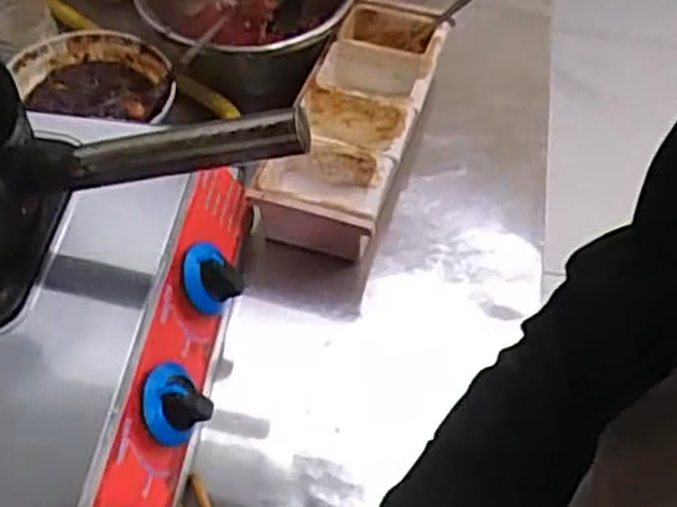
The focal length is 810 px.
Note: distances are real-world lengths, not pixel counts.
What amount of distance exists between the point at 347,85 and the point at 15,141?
354mm

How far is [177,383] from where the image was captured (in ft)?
1.832

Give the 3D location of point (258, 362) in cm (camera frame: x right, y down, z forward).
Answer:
(-7.4, 10.1, 75.3)

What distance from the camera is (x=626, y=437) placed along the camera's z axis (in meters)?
0.285

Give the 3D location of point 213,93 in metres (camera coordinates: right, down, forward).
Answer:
(-0.126, -0.162, 0.822)

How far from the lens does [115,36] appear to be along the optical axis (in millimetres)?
815

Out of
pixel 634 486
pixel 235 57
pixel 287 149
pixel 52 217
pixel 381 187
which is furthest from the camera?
pixel 235 57

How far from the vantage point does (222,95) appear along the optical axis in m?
0.835

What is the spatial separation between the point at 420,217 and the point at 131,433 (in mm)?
343

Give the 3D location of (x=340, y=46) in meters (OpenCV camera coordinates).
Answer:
(0.003, -0.209, 0.818)

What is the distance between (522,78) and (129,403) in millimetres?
576

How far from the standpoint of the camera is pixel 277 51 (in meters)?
0.787

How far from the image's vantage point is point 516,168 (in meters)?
0.823

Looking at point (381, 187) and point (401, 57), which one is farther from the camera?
point (401, 57)

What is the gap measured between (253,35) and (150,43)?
0.183m

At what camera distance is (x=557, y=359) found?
1.306 ft

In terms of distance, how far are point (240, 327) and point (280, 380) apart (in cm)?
7.1

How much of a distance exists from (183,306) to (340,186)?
0.200 metres

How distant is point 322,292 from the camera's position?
0.734 metres

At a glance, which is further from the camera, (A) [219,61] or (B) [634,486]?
(A) [219,61]

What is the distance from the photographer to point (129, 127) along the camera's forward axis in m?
0.650

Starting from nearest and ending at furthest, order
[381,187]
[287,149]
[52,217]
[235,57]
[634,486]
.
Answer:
[634,486] < [287,149] < [52,217] < [381,187] < [235,57]

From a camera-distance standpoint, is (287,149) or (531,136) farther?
(531,136)
